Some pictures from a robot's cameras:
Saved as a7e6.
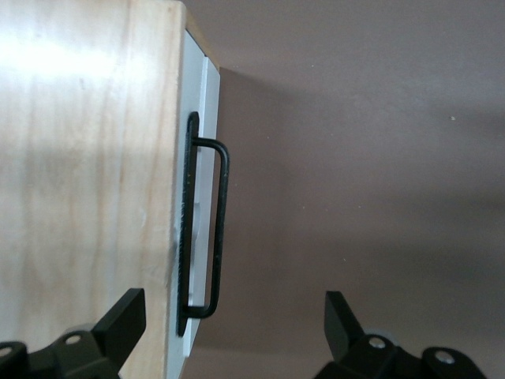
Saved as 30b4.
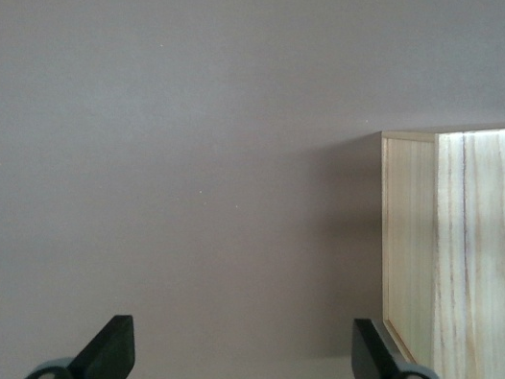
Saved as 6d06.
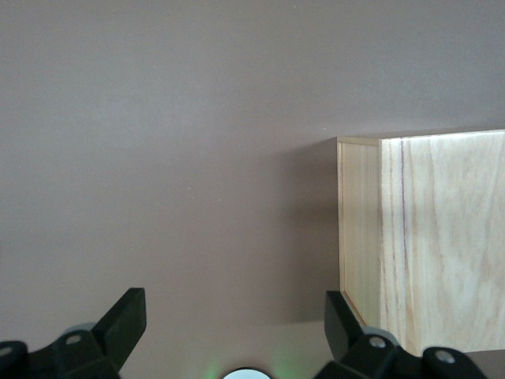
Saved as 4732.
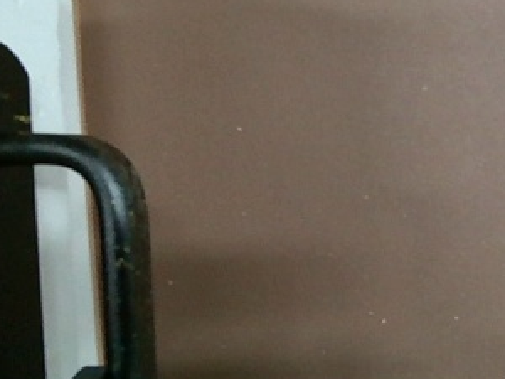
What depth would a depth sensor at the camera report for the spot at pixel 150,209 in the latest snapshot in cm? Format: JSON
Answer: {"estimate_cm": 31.1}
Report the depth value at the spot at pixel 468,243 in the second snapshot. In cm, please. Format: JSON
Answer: {"estimate_cm": 42.1}
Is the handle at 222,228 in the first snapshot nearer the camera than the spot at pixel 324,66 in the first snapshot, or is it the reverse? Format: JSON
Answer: {"estimate": "handle at 222,228 in the first snapshot"}
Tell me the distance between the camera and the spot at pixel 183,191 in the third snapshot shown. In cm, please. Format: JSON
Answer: {"estimate_cm": 63.1}
